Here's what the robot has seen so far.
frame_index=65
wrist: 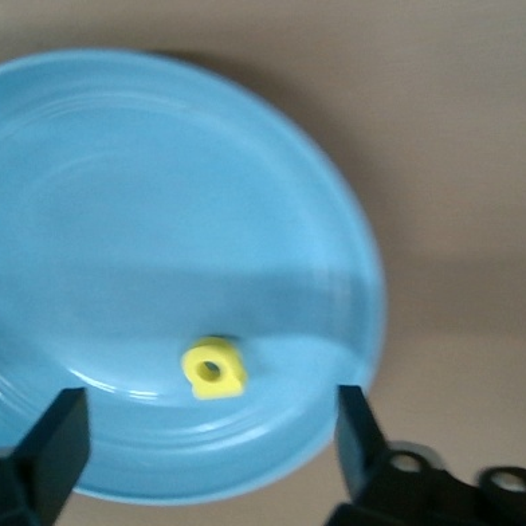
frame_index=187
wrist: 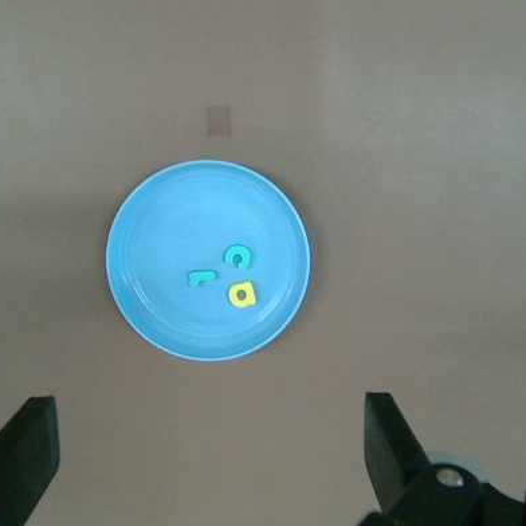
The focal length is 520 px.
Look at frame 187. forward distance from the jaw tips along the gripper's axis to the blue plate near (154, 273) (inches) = 13.9
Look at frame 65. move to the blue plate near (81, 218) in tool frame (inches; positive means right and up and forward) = -2.2, 2.2, 1.8
